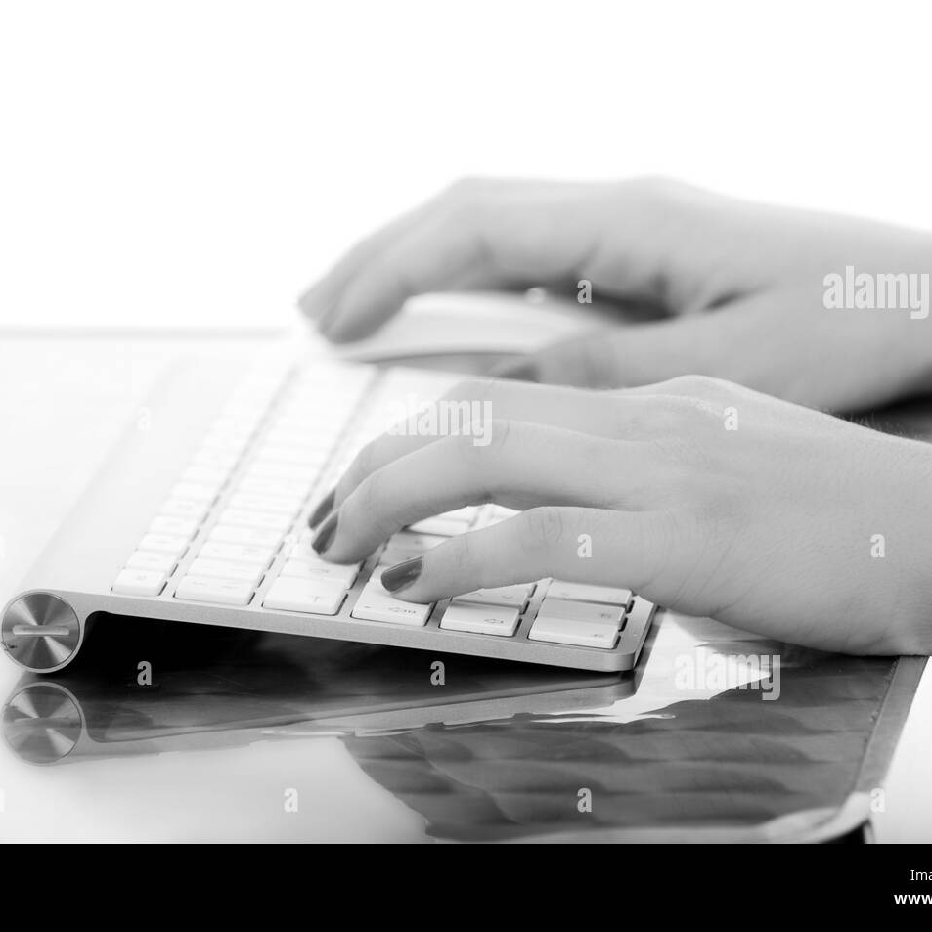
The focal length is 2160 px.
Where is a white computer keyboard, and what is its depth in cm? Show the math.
Position in the image: (272, 554)
Edge pixels: (73, 519), (647, 605)
Apparent size = sqrt((647 - 73)^2 + (605 - 519)^2) = 580 px
Actual size: about 12.4 cm
Depth = focal length * actual size / apparent size = 2160 * 12.4 / 580 = 46.2 cm
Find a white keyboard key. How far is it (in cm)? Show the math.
Position in the image: (574, 632)
Edge pixels: (532, 628), (617, 635)
Apparent size = sqrt((617 - 532)^2 + (635 - 628)^2) = 85 px
Actual size: about 1.8 cm
Depth = focal length * actual size / apparent size = 2160 * 1.8 / 85 = 45.7 cm
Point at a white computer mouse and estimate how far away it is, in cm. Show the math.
Position in the image: (476, 326)
Edge pixels: (332, 348), (616, 310)
Apparent size = sqrt((616 - 332)^2 + (348 - 310)^2) = 287 px
Actual size: about 7.9 cm
Depth = focal length * actual size / apparent size = 2160 * 7.9 / 287 = 59.5 cm
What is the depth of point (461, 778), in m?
0.427
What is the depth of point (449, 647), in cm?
44.2
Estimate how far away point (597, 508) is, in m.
0.460
